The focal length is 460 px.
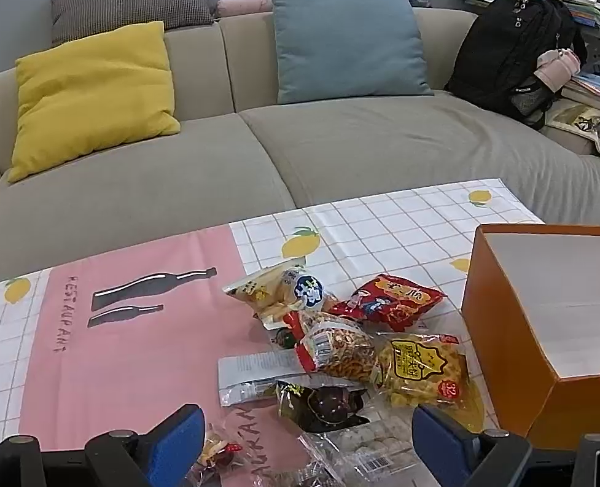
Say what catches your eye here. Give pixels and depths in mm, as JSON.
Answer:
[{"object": "orange box", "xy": [508, 348], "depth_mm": 356}, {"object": "beige sofa", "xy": [367, 151], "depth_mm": 904}, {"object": "peanut bag", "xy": [336, 348], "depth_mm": 393}, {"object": "dark packet", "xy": [324, 403], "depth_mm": 377}, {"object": "black backpack", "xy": [514, 53], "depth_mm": 1090}, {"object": "red packet", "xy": [389, 302], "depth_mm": 479}]

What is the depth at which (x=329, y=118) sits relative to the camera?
42.58 inches

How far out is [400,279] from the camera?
54.2 cm

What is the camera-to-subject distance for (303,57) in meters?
1.213

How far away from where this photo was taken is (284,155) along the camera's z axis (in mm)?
939

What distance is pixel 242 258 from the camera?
0.625 metres

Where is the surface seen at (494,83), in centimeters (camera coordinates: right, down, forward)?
(53.4, -45.9, 113.6)

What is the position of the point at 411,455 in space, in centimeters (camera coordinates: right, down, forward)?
(8.9, 16.6, 32.5)

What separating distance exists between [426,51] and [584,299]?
1082 millimetres

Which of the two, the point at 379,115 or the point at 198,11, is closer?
the point at 379,115

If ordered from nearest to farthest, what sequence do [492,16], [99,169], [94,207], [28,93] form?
[94,207] → [99,169] → [28,93] → [492,16]

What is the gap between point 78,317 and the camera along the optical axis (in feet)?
1.767

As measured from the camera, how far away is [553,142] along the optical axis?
1.003 m

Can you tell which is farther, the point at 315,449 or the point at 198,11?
the point at 198,11

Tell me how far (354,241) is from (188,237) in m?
0.251

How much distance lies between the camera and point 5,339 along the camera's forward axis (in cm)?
50.7

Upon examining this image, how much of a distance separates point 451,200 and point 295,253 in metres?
0.298

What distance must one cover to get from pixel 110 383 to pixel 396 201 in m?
0.522
